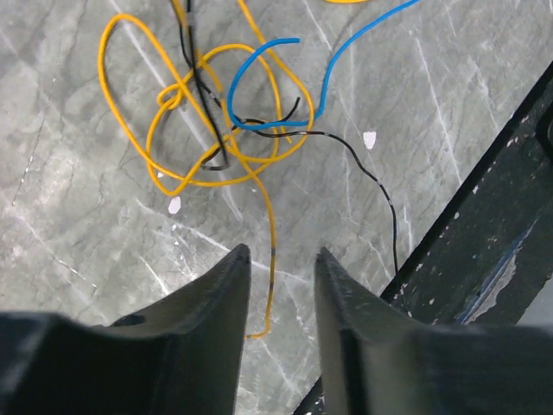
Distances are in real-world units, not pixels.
As the crow flies, point (149, 64) to point (217, 213) is 3 in.
Measured from the camera, the farther of point (278, 372) and point (343, 80) is point (278, 372).
Measured from the camera, the closer of point (149, 64) and point (297, 143) is point (149, 64).
Of point (217, 213) and point (442, 237), the one with the larger depth is point (442, 237).
The distance from the camera to point (477, 266) is 10 in.
